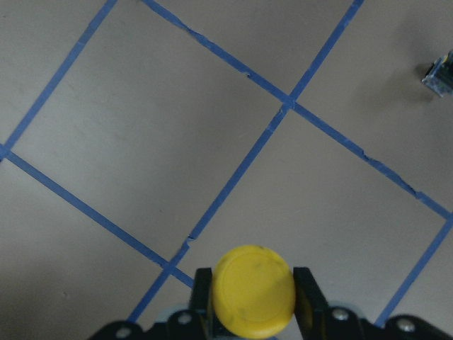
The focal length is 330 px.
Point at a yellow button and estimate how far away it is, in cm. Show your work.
Position in the image: (255, 294)
Edge pixels: (211, 292), (294, 292)
Span in pixels = 294 - 211 = 83 px
Actual span ~ 3.6 cm
Depth = focal length * actual span / span in pixels = 330 * 3.6 / 83 = 14.3 cm
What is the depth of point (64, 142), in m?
0.385
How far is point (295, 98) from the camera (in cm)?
38.7
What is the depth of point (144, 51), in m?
0.386
